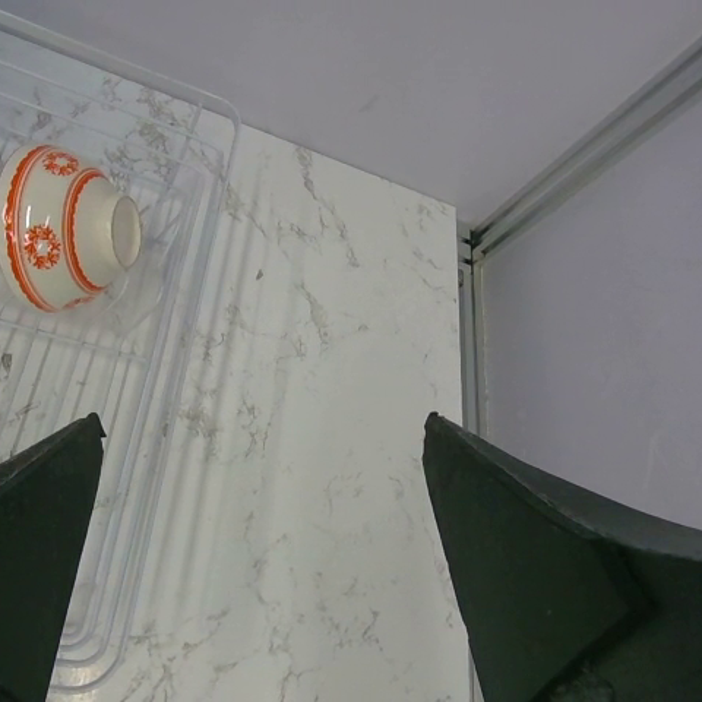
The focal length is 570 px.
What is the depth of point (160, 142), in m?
0.548
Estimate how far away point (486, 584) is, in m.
0.108
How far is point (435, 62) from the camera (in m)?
0.508
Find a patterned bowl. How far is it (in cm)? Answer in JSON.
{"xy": [68, 233], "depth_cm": 34.6}
